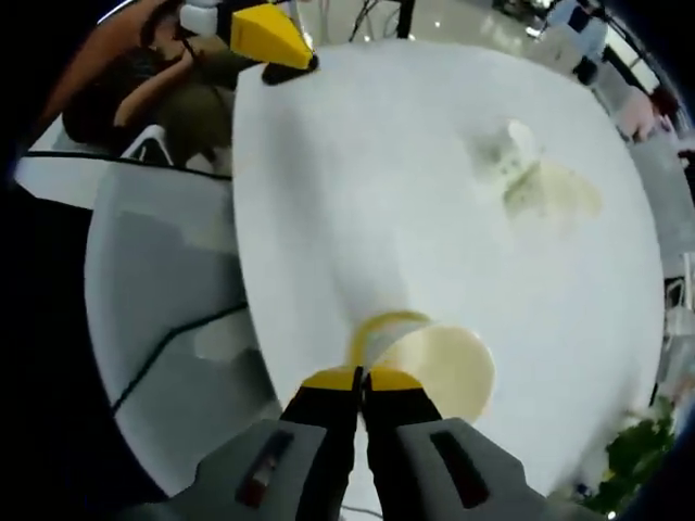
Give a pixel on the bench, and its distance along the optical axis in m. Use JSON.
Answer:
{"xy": [358, 185], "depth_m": 0.250}

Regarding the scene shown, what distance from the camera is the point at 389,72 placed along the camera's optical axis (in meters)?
0.279

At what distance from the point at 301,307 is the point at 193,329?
0.124m

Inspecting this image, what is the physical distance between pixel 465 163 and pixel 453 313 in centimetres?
18.8

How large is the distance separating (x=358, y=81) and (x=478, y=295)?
0.348 m

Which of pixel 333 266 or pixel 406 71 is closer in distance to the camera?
pixel 333 266

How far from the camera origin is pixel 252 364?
0.823 ft

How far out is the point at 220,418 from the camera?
0.594 ft

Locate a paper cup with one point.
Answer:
(434,364)

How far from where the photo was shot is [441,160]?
0.255 metres

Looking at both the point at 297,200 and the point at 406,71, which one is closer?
the point at 297,200

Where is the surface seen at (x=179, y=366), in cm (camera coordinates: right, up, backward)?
(-17.9, -10.3, -16.1)

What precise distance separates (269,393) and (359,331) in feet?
0.540

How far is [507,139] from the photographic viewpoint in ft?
0.592

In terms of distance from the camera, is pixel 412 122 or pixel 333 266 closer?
pixel 333 266

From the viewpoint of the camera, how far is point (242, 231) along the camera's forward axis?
0.244 m

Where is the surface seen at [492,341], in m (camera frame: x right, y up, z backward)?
(0.156, -0.090, -0.225)

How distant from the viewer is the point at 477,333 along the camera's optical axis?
227mm

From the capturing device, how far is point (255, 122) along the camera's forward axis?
266mm
